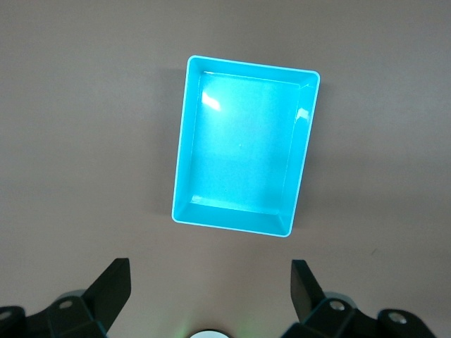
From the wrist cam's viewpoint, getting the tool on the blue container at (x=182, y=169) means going up.
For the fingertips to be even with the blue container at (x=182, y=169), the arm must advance 406mm.
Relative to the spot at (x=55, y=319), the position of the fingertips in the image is higher.
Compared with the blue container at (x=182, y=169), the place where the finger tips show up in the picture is lower.
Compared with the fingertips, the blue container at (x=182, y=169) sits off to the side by 83mm to the left.
